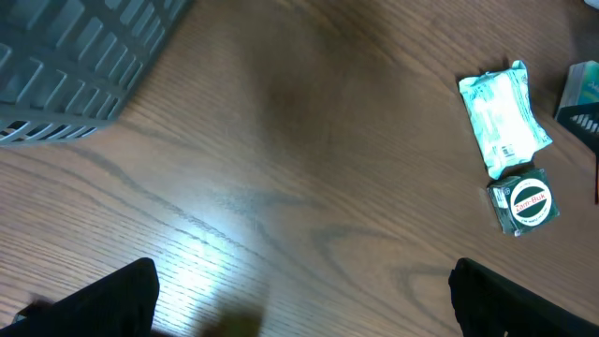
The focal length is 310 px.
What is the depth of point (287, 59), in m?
0.332
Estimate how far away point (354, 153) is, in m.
0.346
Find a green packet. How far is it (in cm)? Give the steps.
Location: (520, 195)
Edges: (496, 213), (551, 191)
Span in pixels = √((551 - 496)² + (213 - 191)²) = 59 px
Physical span ≈ 7.0 cm
Depth = focal length · physical span / span in pixels = 310 · 7.0 / 59 = 36.8 cm
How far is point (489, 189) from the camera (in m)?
0.364
